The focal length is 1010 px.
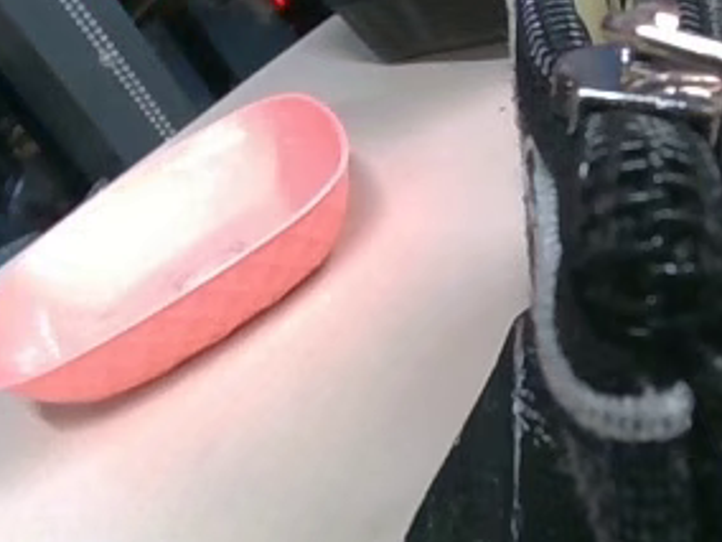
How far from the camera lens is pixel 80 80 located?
2.571 ft

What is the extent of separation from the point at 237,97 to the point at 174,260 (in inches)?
8.30

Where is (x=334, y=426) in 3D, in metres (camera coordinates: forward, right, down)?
(0.272, -0.006, 0.041)

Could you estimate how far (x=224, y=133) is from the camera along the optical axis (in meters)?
0.42

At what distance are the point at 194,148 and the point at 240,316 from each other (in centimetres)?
11.3

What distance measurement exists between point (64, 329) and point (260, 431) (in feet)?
0.38

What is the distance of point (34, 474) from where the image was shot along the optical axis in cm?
34.7

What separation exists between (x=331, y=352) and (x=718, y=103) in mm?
248

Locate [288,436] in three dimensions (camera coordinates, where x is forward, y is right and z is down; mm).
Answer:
(281, -19, 45)

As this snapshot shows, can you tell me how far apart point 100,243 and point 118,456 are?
11.2 cm

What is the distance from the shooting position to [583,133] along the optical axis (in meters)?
0.06

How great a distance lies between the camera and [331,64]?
56.0 centimetres

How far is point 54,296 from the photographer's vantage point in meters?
0.39

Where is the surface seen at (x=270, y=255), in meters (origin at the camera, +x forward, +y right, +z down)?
(0.323, -0.027, -0.005)

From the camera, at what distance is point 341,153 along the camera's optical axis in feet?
1.13

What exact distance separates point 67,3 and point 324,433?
0.60m

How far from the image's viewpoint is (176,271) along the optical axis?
396 mm

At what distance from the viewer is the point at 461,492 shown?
70 mm
